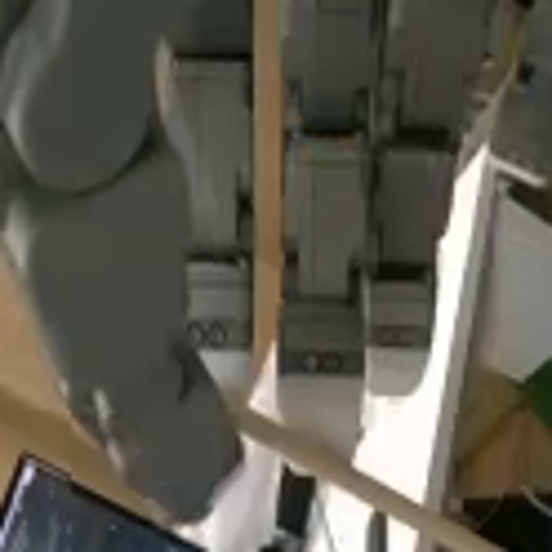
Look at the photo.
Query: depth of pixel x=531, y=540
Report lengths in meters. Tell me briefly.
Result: Around 0.76m.
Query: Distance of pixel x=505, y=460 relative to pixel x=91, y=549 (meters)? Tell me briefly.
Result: Roughly 1.35m.
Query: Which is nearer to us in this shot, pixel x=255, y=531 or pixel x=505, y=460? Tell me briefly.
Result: Pixel x=255, y=531, I think.
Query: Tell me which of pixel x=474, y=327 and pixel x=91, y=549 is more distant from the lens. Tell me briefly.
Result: pixel x=91, y=549
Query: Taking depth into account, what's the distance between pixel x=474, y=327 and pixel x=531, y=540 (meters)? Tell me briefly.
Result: I'd say 0.27m.
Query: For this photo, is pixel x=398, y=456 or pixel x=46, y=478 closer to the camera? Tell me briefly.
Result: Looks like pixel x=398, y=456.
